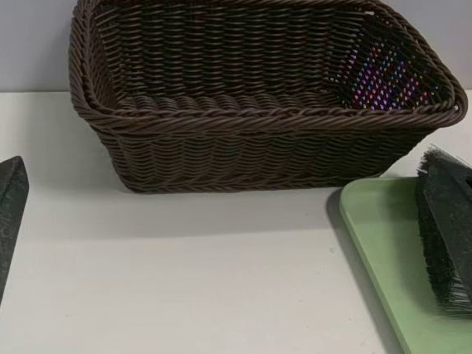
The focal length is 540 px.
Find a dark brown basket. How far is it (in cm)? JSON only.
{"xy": [265, 92], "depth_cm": 55.5}
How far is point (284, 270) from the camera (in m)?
0.392
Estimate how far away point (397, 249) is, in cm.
40.9
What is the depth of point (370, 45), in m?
0.513
